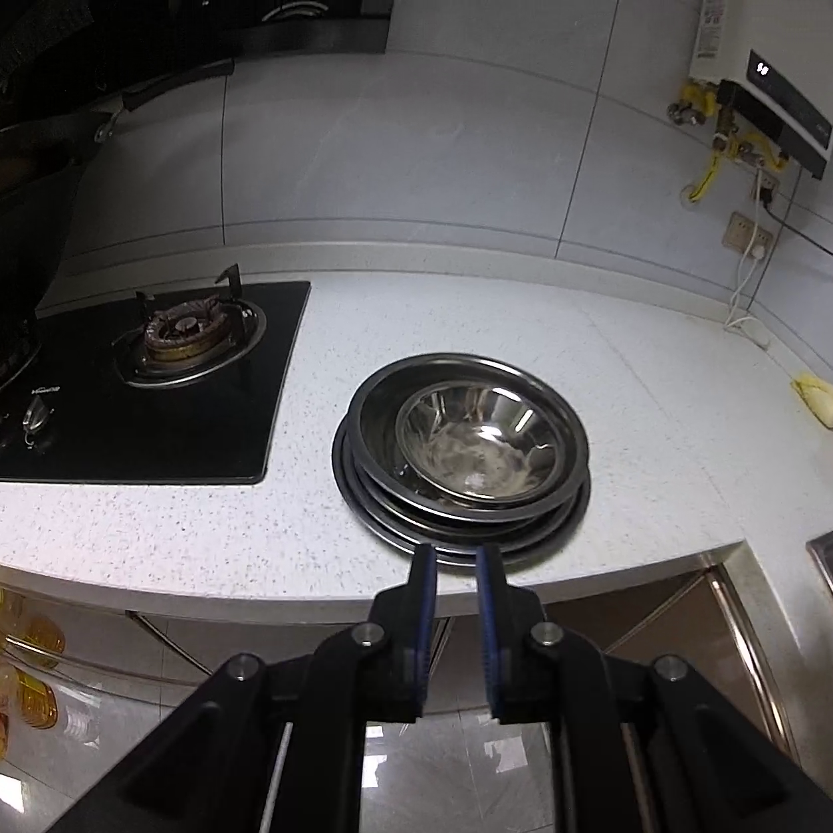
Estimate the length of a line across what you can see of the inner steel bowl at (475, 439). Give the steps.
Actual size ≈ 13.3 cm
Edges: (395, 435), (563, 449)
Size in pixels = √((563 − 395)² + (449 − 435)²) = 169 px
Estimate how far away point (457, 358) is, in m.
0.360
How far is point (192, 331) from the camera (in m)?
0.411
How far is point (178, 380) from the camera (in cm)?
37.1
